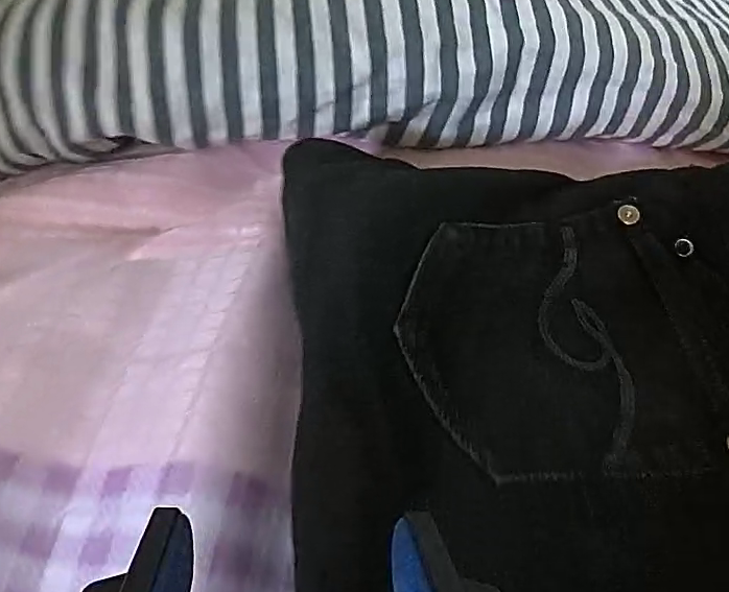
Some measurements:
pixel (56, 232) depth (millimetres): 310
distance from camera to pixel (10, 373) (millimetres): 247
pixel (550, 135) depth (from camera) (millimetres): 356
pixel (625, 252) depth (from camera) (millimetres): 260
